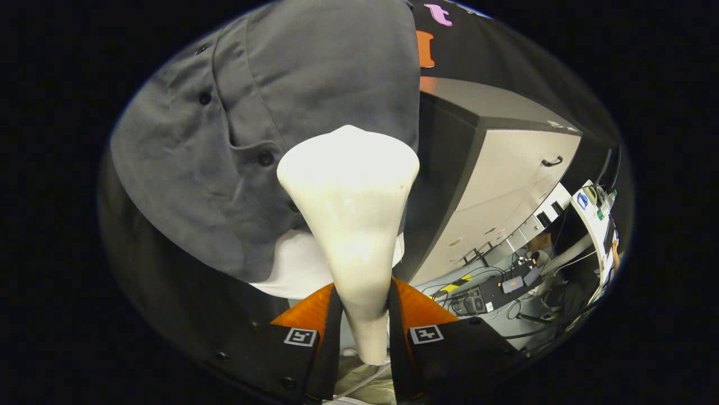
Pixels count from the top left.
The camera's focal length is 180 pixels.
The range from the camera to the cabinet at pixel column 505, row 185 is 24 cm.
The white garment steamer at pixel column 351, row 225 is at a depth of 12 cm.
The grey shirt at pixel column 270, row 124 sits 15 cm from the camera.
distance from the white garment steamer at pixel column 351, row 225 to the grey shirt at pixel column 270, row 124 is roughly 14 cm
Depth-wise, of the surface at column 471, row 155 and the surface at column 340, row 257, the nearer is the surface at column 340, row 257.
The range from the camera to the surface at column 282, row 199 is 20 cm.
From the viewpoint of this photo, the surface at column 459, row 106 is 14 cm away.
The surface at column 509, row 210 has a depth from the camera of 36 cm.
